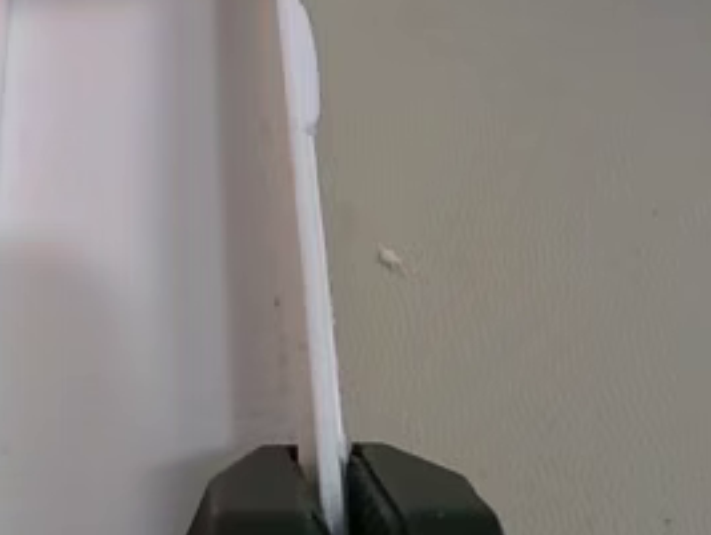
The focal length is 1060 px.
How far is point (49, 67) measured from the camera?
13.3 cm

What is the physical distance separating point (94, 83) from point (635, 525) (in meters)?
0.083

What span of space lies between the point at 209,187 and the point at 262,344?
0.022m

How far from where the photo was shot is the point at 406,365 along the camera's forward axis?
0.118 metres

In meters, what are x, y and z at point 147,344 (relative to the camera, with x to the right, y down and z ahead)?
(-0.023, 0.009, 0.114)

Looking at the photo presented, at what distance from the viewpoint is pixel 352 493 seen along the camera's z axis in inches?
3.26

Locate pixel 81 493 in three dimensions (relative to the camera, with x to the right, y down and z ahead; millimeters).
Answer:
(-28, 23, 102)

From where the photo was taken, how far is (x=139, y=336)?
11.5 cm

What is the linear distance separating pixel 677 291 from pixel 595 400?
2.0 cm

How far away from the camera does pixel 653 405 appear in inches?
4.76

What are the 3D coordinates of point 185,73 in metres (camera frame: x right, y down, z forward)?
(-0.022, -0.024, 0.134)

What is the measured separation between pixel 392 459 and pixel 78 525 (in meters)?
0.034

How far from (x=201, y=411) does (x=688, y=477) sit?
0.177ft

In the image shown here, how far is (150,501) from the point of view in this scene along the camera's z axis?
0.333 feet

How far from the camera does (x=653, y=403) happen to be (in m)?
0.121

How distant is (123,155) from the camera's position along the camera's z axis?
0.127m

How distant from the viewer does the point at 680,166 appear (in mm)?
143
